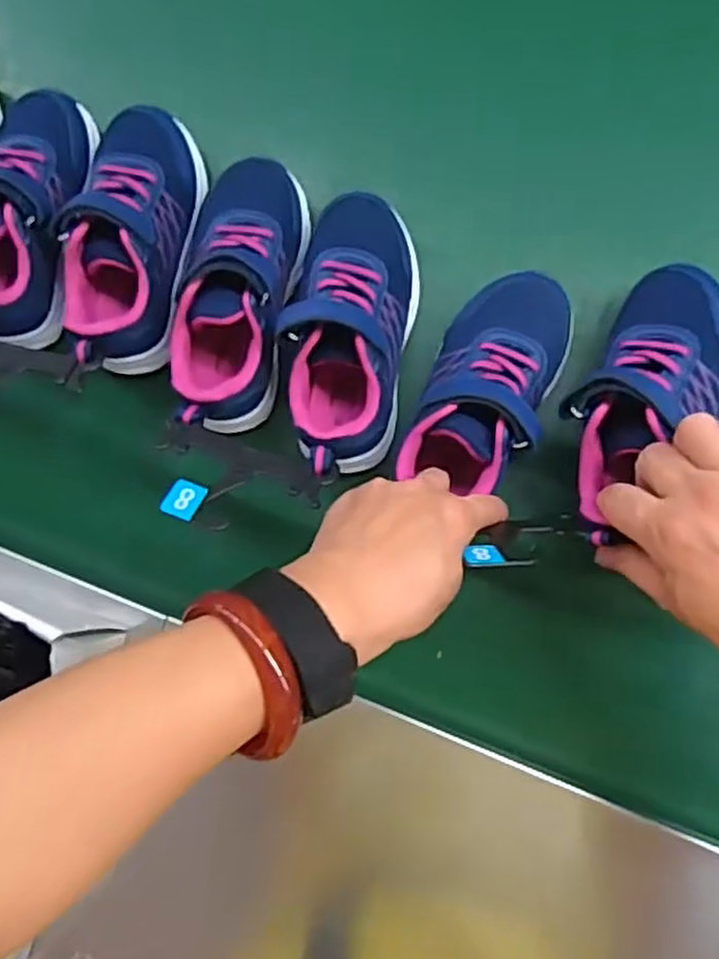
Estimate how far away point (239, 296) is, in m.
0.436
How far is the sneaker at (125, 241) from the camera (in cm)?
47.7
